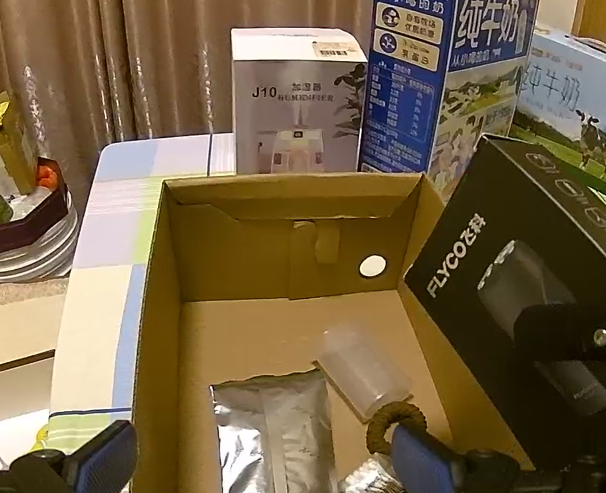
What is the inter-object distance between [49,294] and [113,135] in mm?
872

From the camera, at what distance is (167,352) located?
323 millimetres

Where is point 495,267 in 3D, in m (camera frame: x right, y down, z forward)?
(0.072, 0.006, 0.175)

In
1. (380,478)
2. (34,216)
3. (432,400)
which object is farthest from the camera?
(34,216)

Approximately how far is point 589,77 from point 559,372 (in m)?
0.639

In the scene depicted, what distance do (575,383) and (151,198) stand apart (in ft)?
1.698

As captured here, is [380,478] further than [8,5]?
No

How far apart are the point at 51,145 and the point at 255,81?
132.9 cm

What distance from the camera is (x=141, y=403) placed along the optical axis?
0.221 metres

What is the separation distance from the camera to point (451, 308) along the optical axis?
0.640 feet

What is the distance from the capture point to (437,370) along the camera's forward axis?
15.00 inches

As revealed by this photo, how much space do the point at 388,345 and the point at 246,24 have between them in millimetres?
1312

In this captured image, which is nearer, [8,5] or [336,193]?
[336,193]

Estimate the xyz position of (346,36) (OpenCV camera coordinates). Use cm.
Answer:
(5.0, -23.5, 51.7)

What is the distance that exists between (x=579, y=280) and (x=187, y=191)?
0.293 metres

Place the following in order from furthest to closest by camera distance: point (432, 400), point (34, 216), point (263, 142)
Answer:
point (34, 216)
point (263, 142)
point (432, 400)

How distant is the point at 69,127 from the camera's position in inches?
58.98

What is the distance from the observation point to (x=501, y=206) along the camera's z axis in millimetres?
170

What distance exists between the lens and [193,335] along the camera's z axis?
0.412 metres

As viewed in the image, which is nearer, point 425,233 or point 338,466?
point 338,466

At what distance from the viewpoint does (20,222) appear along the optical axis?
3.034 feet

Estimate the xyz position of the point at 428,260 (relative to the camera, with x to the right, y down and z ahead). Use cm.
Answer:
(5.2, 0.5, 20.3)

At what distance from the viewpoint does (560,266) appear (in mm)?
153
